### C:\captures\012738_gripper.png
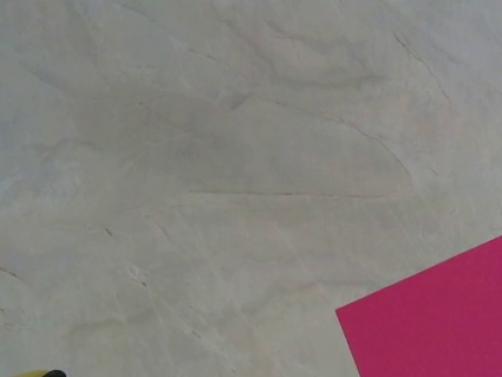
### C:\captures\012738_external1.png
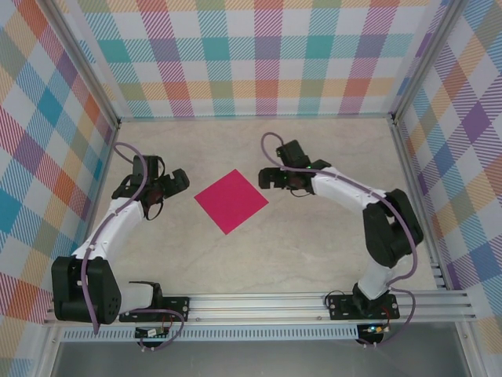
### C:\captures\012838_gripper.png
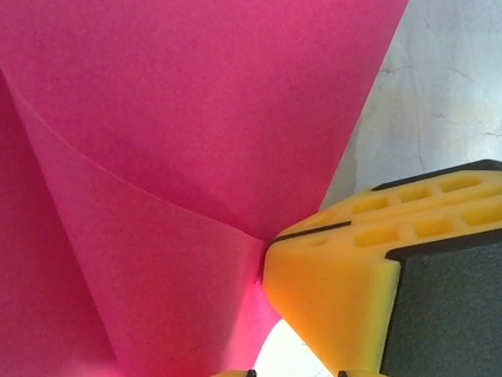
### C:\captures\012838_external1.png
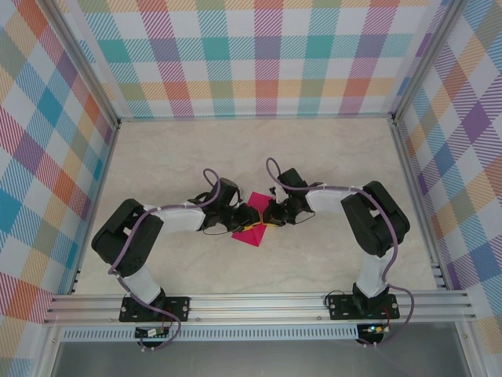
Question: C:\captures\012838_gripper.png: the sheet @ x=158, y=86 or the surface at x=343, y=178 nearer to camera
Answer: The sheet @ x=158, y=86.

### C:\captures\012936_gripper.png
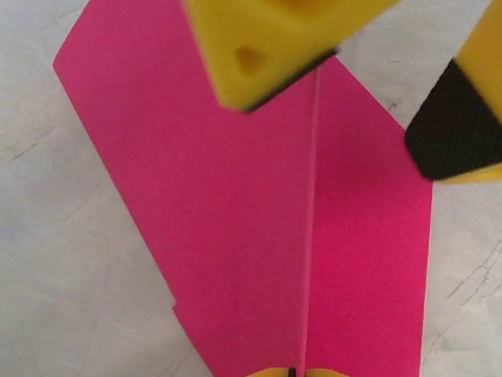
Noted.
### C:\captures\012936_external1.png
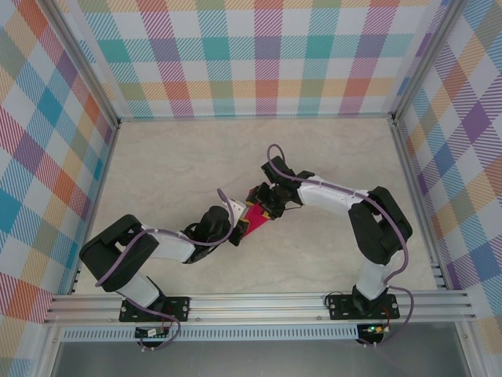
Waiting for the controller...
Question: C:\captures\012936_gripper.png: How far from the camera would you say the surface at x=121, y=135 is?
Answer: 5.8 in.

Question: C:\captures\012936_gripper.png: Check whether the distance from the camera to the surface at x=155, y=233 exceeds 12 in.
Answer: No.

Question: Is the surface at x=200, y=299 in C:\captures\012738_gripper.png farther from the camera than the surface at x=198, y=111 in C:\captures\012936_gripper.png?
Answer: Yes.

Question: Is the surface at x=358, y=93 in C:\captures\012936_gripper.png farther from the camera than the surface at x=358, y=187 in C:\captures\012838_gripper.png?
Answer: Yes.

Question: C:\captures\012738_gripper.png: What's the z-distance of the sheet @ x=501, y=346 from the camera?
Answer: 9.3 in.

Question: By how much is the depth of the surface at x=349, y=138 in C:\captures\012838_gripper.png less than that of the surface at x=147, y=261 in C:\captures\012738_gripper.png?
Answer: 3.0 in.

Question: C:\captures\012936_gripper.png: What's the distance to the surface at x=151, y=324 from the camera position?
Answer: 4.9 in.

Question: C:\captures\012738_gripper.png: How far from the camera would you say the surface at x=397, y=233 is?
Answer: 9.4 in.

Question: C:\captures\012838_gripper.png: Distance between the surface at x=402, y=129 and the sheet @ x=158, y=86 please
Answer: 3.6 in.

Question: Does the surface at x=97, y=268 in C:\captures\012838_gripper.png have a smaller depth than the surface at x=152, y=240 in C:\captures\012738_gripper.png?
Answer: Yes.

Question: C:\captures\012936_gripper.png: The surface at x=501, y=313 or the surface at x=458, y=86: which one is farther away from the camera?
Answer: The surface at x=501, y=313.

